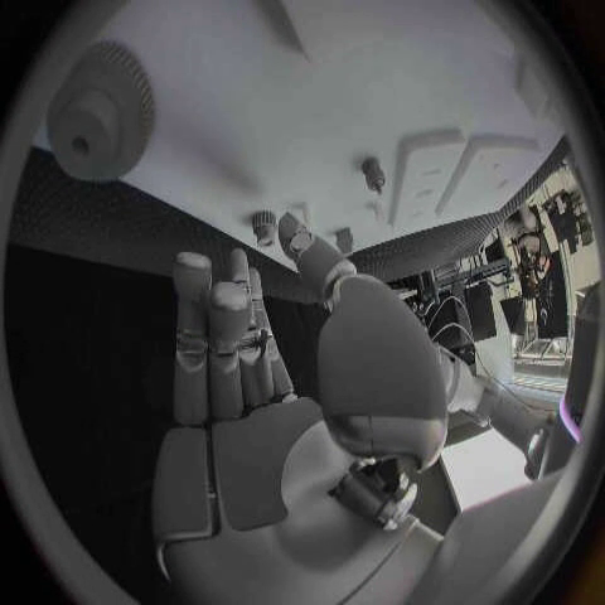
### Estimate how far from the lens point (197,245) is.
about 16.1 cm

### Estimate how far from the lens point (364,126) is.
about 7.5 cm

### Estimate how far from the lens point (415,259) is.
about 36.7 cm

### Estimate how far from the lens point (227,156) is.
about 8.2 cm

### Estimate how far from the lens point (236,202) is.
about 11.9 cm

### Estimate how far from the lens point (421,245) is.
about 27.8 cm

